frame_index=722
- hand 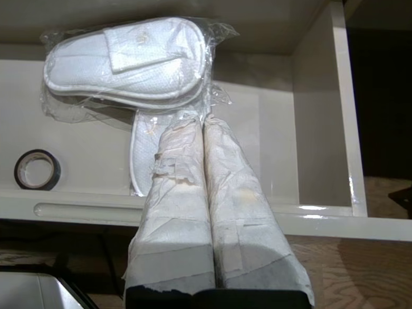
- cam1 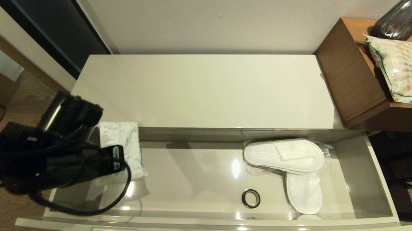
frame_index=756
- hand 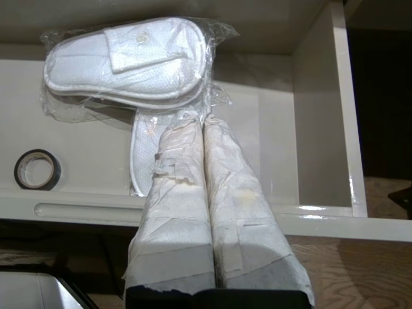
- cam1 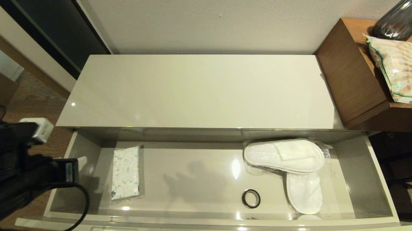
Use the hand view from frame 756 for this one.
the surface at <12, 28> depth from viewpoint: 0.481 m
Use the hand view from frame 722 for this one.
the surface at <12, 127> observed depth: 0.461 m
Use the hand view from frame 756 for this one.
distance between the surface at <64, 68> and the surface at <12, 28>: 0.115 m
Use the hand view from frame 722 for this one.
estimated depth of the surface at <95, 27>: 0.490 m
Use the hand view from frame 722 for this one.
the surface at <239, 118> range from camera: 0.490 m
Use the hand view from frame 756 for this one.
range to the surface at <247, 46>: 0.529 m
